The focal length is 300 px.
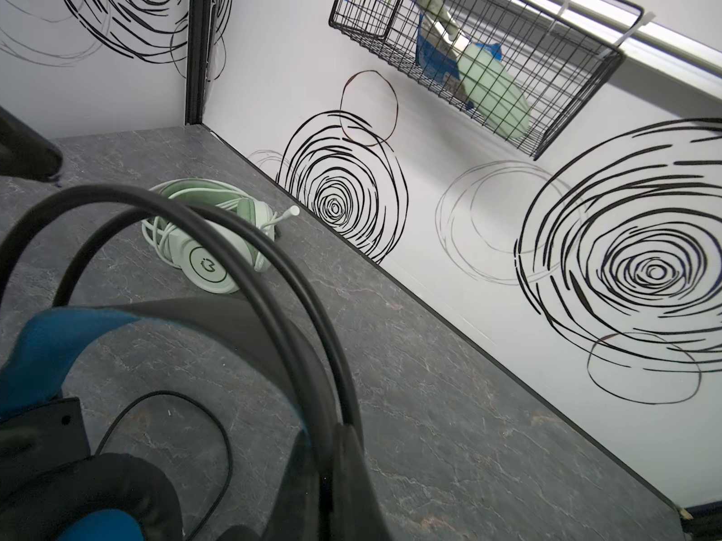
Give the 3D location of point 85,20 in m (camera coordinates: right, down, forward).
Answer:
(-0.469, -0.401, 0.458)

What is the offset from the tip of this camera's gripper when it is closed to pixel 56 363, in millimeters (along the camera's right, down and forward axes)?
(-131, -8, 33)

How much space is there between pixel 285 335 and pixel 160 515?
0.16 metres

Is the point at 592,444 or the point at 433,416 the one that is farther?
the point at 592,444

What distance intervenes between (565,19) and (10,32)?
2.491 feet

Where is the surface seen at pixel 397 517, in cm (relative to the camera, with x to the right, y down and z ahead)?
(3.6, 24.4, 32.8)

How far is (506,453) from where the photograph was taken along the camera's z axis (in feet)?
1.47

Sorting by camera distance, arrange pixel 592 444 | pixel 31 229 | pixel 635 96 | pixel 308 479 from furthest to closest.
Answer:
pixel 592 444 > pixel 635 96 > pixel 31 229 > pixel 308 479

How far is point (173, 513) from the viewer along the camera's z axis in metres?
0.16

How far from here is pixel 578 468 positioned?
491 millimetres

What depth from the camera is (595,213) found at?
0.47 metres

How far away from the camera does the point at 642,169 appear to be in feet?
1.40

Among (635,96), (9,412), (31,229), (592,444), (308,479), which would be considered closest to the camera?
(308,479)

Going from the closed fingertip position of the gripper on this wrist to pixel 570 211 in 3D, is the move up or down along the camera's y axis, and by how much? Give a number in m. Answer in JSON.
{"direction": "up", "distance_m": 0.130}

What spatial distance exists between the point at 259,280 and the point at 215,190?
1.524 ft

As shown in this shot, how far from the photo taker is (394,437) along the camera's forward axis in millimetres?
385

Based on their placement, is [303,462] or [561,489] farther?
[561,489]

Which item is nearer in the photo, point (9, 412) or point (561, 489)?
point (9, 412)

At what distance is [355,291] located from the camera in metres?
0.53

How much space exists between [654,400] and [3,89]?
111.0 cm

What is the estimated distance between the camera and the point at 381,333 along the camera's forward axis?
1.614 feet

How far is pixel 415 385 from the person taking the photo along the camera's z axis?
1.496 ft

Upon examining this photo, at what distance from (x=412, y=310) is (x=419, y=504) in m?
0.28

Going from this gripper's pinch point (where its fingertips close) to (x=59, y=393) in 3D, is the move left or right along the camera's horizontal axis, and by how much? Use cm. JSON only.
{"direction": "left", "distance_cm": 15.0}

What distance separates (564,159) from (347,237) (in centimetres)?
38.2

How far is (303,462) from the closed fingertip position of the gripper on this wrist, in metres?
0.02

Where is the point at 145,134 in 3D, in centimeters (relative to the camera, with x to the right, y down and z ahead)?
(-44.1, -26.3, 56.7)
